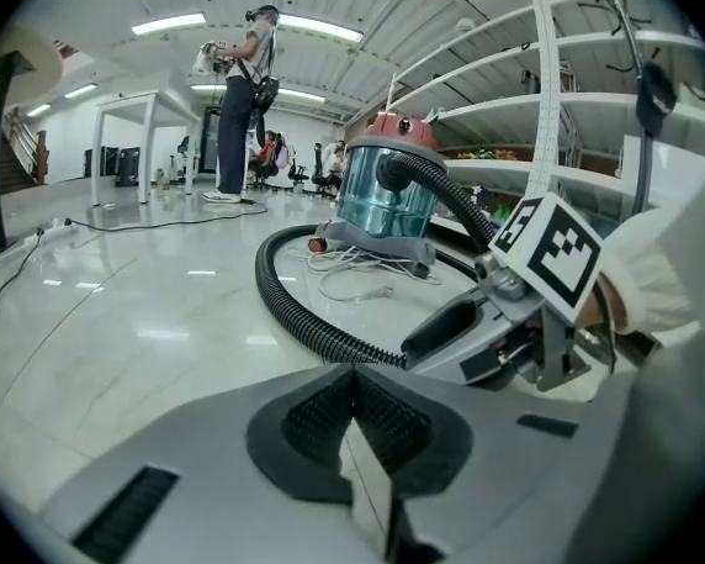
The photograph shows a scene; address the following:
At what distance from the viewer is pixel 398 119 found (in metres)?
0.368

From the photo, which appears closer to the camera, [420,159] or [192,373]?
[192,373]

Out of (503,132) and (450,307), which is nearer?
(450,307)

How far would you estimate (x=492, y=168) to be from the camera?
2.729 feet

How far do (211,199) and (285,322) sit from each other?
4.721 feet

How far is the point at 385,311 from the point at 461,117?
1655 mm

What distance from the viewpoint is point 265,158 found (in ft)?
9.638

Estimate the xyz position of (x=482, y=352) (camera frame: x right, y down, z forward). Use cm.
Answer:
(9.5, 5.3, 11.8)

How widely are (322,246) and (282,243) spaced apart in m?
0.127

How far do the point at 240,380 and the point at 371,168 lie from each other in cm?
49.8

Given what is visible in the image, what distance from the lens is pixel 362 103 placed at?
12.808 feet

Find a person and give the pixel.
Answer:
(239, 103)

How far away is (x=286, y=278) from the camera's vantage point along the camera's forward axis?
37.1 centimetres

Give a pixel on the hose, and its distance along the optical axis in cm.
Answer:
(312, 325), 22.2 cm

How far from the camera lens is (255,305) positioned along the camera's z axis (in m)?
0.278

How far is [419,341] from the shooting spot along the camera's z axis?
0.674 feet

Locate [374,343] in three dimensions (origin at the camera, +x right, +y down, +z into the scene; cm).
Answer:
(3.0, 8.8, 25.8)

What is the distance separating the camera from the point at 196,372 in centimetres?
15.5

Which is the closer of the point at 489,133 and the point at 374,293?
the point at 374,293
